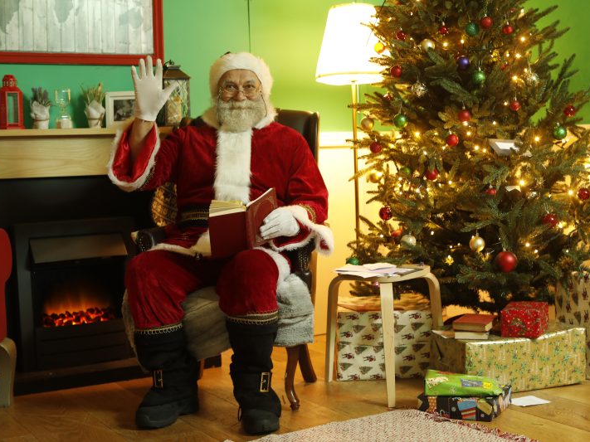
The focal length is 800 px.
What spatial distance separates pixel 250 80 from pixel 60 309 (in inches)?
49.0

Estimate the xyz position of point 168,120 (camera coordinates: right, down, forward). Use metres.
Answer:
(-0.53, -0.42, 3.34)

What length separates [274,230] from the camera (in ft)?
8.49

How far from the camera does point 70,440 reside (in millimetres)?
2421

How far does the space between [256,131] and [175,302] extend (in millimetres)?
757

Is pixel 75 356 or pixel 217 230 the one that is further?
pixel 75 356

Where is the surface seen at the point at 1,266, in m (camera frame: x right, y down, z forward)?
(-0.99, 0.15, 2.70)

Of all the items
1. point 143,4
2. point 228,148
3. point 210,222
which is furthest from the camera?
point 143,4

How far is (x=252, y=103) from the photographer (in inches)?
115

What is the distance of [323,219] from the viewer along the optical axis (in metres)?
2.85

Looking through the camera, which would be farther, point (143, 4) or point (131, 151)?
point (143, 4)

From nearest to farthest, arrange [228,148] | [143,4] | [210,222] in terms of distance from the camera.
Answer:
[210,222], [228,148], [143,4]

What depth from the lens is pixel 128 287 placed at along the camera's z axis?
8.45 feet

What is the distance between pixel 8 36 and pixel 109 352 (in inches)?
53.6

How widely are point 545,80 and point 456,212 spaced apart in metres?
0.61

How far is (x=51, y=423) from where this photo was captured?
2.62 metres

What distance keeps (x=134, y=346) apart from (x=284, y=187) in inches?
30.9

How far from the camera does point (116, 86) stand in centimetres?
351

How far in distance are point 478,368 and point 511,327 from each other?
0.20 meters

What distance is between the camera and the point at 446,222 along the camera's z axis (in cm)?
317

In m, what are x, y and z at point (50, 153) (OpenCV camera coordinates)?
(-0.97, -0.27, 3.19)

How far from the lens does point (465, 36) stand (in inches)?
121
